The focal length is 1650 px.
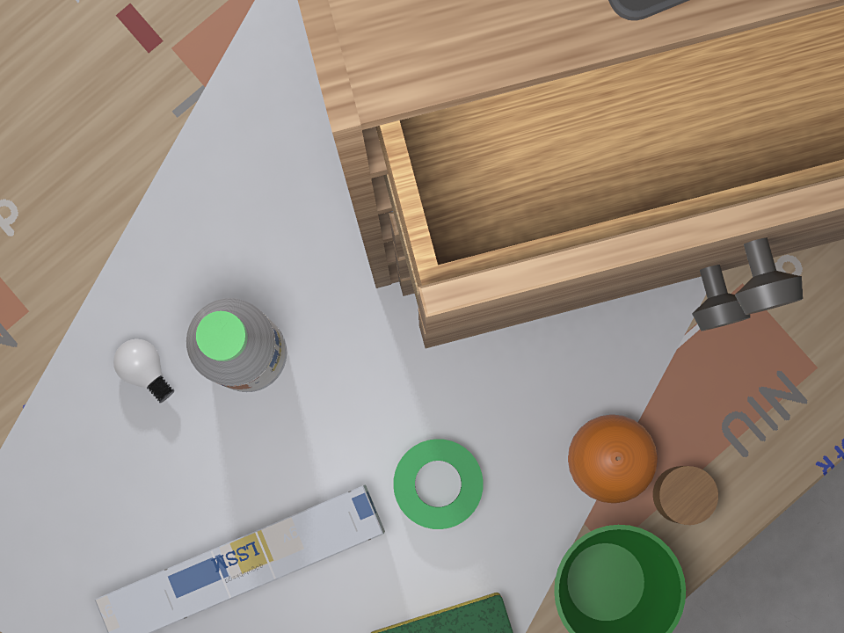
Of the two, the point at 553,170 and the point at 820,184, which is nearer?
the point at 820,184

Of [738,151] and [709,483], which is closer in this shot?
[738,151]

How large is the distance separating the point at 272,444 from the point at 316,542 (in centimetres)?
8.8

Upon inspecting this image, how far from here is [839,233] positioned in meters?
0.782

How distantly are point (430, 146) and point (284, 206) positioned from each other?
0.452m

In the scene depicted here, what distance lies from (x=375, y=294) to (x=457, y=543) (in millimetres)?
183

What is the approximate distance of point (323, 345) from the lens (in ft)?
3.793

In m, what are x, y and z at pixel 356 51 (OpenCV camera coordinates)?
(-0.025, -0.100, 0.624)

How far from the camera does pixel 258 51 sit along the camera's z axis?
1.175 meters

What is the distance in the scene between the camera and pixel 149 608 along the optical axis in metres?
1.092

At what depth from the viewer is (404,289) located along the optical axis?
110.7 centimetres

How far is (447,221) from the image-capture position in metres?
0.722

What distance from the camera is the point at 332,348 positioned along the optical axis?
115.6cm

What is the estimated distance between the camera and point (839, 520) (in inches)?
79.03

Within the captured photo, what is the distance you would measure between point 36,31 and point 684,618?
1.159 m

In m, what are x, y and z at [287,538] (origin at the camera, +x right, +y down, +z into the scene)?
(-0.089, 0.147, 1.096)

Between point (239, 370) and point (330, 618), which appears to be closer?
point (239, 370)
